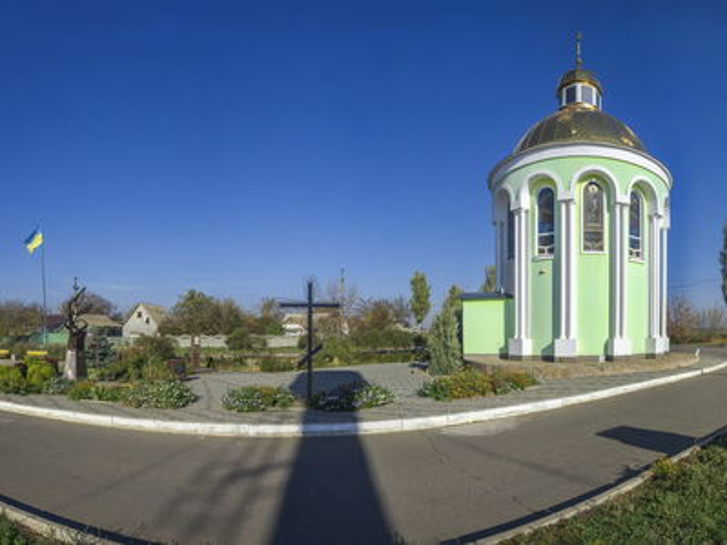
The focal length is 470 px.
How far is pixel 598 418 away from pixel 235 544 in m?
7.39

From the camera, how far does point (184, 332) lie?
149ft

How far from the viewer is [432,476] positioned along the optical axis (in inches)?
224

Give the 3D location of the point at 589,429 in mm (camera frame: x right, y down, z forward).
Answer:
(3651, 2578, 8154)

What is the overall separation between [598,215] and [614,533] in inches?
572

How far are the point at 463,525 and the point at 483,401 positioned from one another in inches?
227

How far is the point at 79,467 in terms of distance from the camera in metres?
5.76

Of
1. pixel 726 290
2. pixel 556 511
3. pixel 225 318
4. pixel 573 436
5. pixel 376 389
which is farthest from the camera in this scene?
pixel 225 318

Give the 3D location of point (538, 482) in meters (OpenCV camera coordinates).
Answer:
(1.94, 2.37, 5.54)

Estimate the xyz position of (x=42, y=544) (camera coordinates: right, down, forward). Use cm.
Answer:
(-256, 217, 348)

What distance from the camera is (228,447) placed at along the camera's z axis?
270 inches

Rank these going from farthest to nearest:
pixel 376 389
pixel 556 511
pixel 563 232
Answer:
pixel 563 232 → pixel 376 389 → pixel 556 511

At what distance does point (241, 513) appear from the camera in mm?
4471

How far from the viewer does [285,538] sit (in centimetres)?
398

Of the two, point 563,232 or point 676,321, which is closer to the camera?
point 563,232

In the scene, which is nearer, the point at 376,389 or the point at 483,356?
the point at 376,389

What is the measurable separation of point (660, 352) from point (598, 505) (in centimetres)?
1582

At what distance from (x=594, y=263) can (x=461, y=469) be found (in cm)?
1244

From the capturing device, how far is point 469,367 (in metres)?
15.9

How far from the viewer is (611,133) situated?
17.1 m

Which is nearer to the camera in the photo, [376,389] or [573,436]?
[573,436]

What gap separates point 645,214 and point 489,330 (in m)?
6.94

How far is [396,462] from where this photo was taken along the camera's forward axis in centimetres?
625
